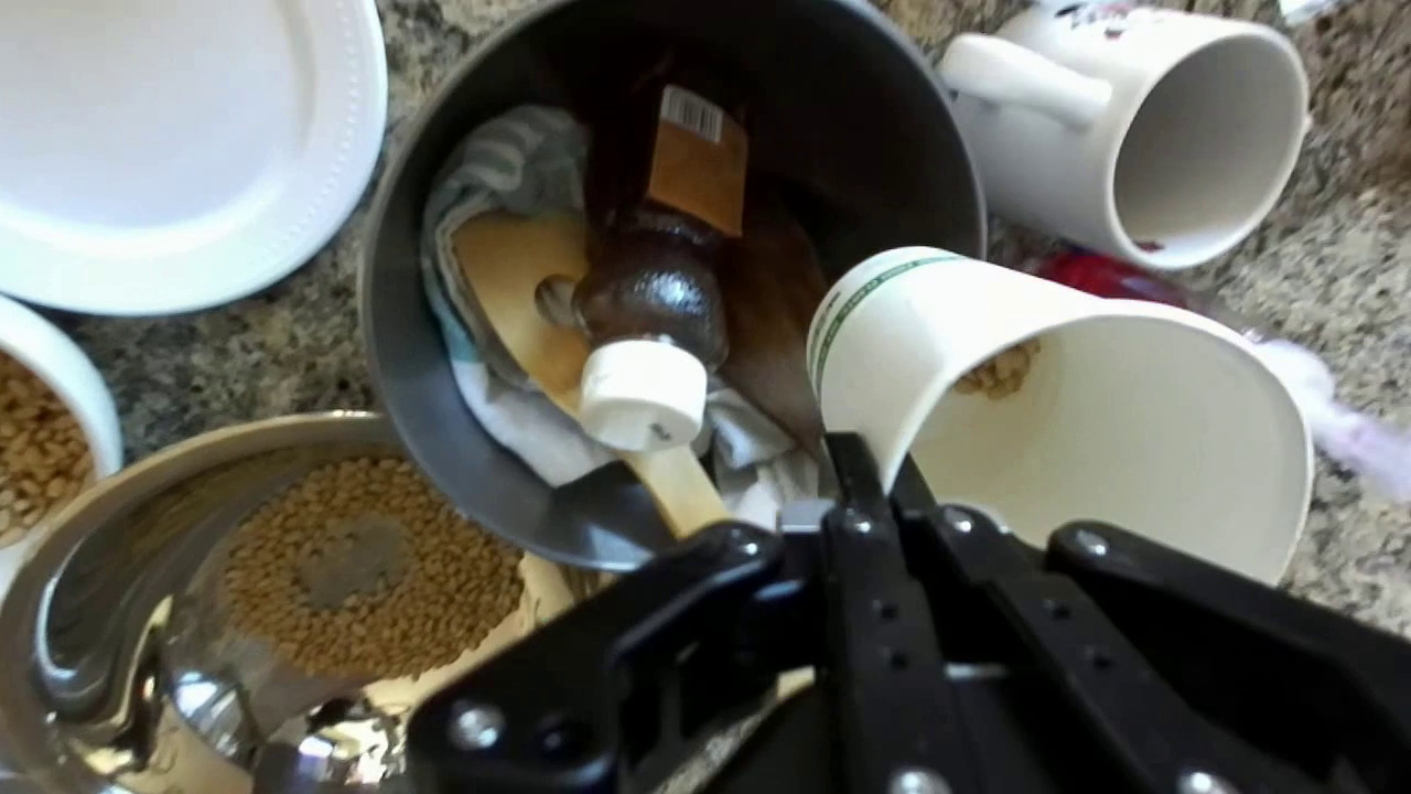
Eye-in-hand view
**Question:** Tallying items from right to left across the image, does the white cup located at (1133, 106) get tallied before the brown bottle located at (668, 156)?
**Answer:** Yes.

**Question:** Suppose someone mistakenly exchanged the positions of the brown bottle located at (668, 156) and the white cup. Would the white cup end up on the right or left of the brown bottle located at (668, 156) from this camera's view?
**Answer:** Left.

